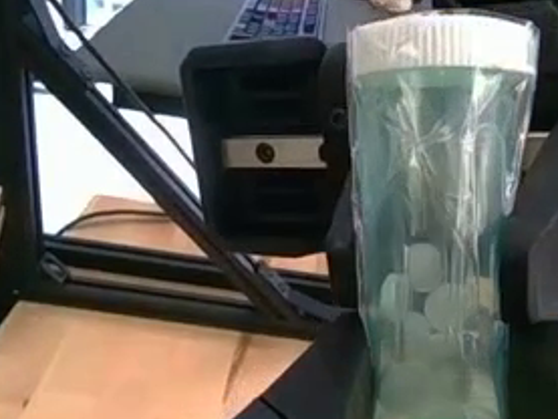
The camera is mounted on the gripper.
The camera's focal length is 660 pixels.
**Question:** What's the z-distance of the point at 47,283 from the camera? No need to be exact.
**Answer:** Around 23 in.

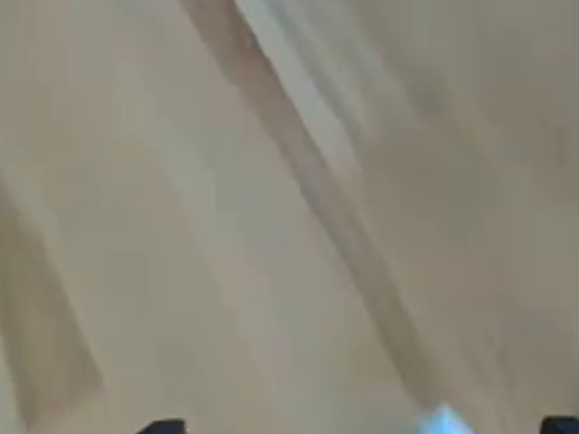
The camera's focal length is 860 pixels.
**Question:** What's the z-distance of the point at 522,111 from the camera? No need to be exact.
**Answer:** Around 9 in.

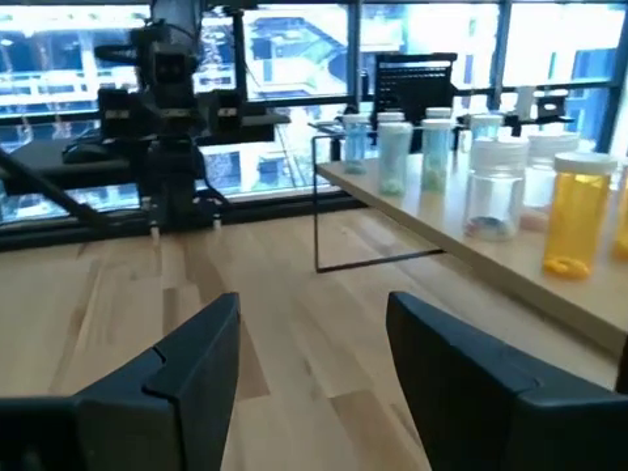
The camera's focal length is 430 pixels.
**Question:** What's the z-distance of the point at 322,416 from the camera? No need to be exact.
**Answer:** Around 13 in.

